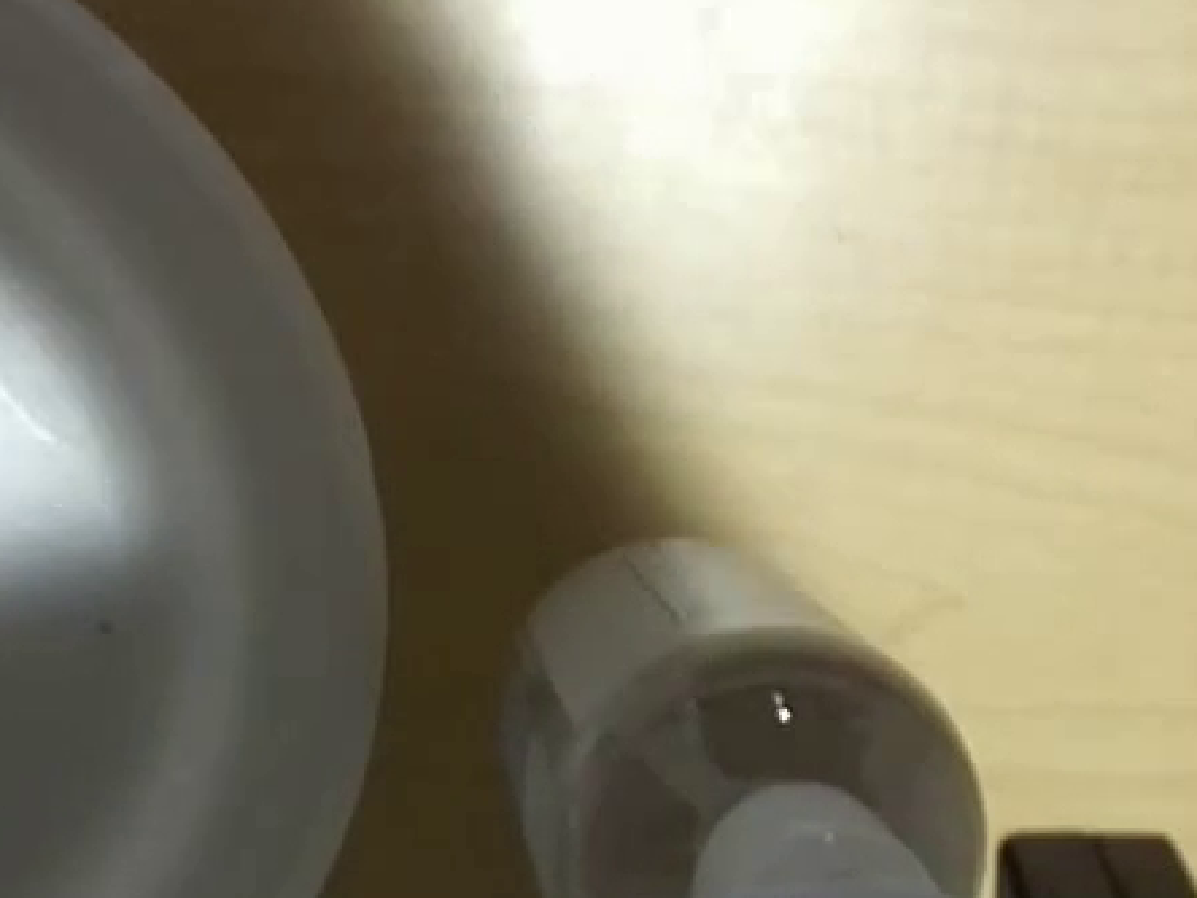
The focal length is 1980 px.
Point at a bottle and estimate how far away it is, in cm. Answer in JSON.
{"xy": [750, 799], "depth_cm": 23.2}
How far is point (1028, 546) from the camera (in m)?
0.351
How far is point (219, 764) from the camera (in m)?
0.325
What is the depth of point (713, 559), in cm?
32.6
